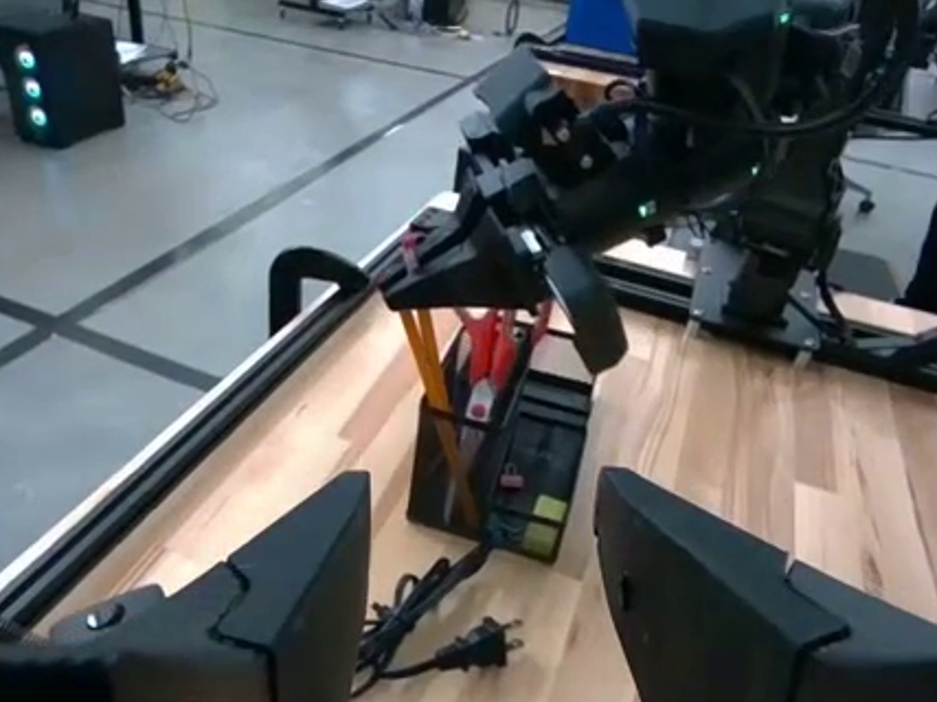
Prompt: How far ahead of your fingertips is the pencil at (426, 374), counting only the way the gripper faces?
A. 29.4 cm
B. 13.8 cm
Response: A.

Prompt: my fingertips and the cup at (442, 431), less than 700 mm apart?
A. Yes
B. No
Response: A.

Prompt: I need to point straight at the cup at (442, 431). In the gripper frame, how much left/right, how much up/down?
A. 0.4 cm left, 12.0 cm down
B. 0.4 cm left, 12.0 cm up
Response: A.

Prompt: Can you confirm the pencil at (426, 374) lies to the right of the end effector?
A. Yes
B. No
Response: B.

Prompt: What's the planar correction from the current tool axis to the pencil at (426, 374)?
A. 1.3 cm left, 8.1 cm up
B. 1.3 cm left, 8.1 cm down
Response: B.

